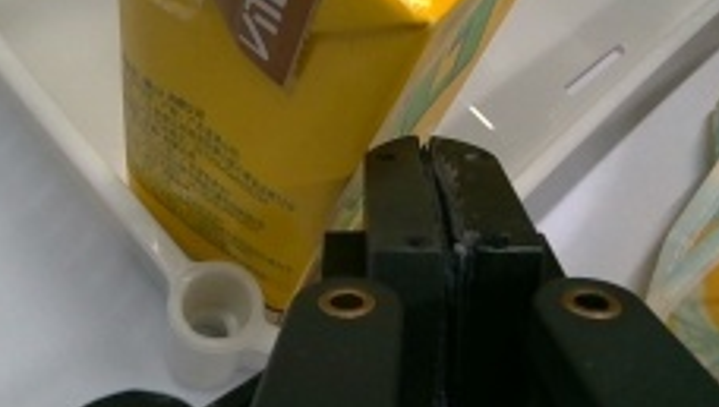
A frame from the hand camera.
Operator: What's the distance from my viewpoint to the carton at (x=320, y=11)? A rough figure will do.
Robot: I'd say 8 centimeters.
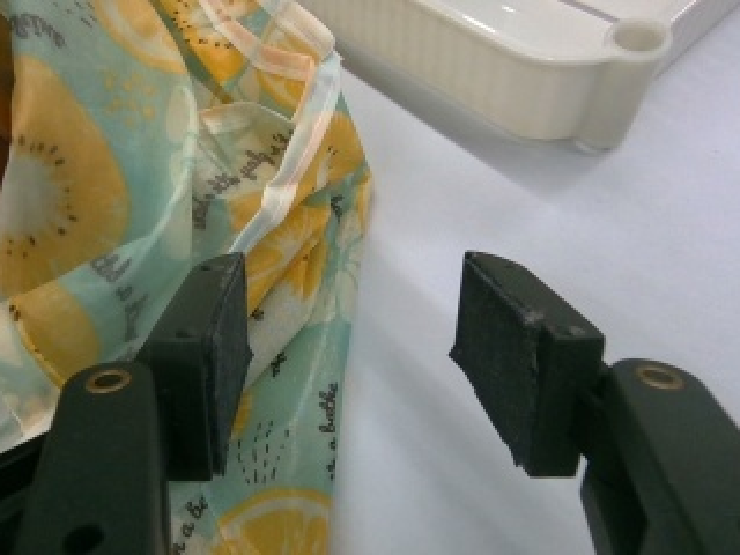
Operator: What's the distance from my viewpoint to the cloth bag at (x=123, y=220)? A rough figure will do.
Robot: I'd say 10 centimeters.
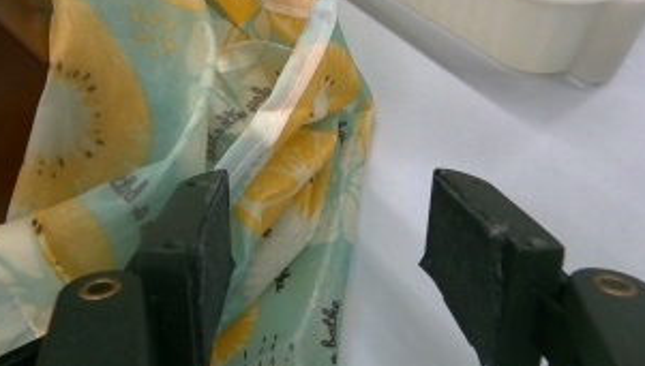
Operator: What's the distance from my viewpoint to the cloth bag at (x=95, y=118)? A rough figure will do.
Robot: I'd say 9 centimeters.
